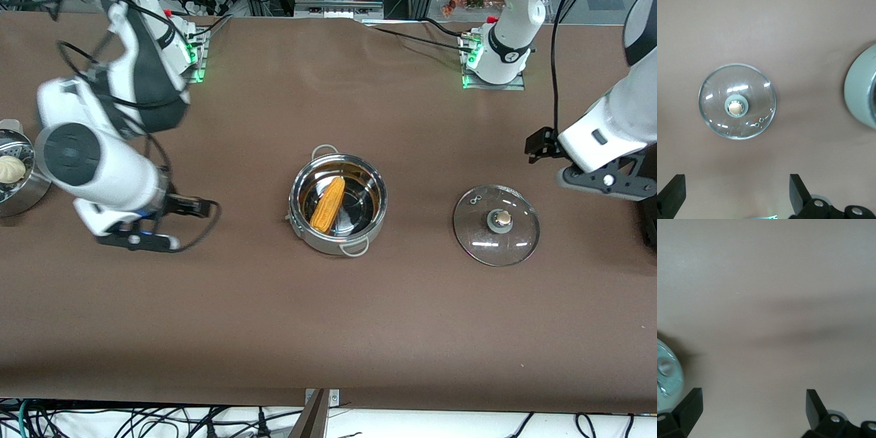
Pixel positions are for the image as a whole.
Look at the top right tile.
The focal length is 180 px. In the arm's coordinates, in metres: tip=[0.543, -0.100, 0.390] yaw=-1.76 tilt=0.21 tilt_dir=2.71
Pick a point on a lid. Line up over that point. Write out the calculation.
Lid: at (716, 101)
Spot straight below the gripper: (752, 94)
Offset right in the picture: about -0.111 m
Offset up in the picture: about -0.019 m
Picture right, in the arm's axes = (cos(yaw), sin(yaw)) = (cos(-1.76), sin(-1.76)) = (-0.188, -0.982)
Picture up, in the arm's axes = (-sin(yaw), cos(yaw)) = (0.982, -0.188)
Move = offset right * picture right + offset up * picture up = -0.111 * (-0.188, -0.982) + (-0.019) * (0.982, -0.188) = (0.002, 0.113) m
New position = tip + move = (0.543, -0.100) + (0.002, 0.113) = (0.545, 0.013) m
Length of the move = sqrt(0.002^2 + 0.113^2) = 0.113 m
Lined up before moving (within 0.02 m)? 0.113 >= 0.02, so no
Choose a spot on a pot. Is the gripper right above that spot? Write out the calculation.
Pot: at (862, 96)
Spot straight below the gripper: (752, 94)
Offset right in the picture: about 0.270 m
Offset up in the picture: about 0.015 m
Picture right, in the arm's axes = (cos(yaw), sin(yaw)) = (cos(-1.76), sin(-1.76)) = (-0.188, -0.982)
Picture up, in the arm's axes = (-sin(yaw), cos(yaw)) = (0.982, -0.188)
Move = offset right * picture right + offset up * picture up = 0.270 * (-0.188, -0.982) + 0.015 * (0.982, -0.188) = (-0.036, -0.268) m
New position = tip + move = (0.543, -0.100) + (-0.036, -0.268) = (0.507, -0.368) m
Length of the move = sqrt((-0.036)^2 + (-0.268)^2) = 0.270 m
Lined up (within 0.02 m)? 0.270 >= 0.02, so no
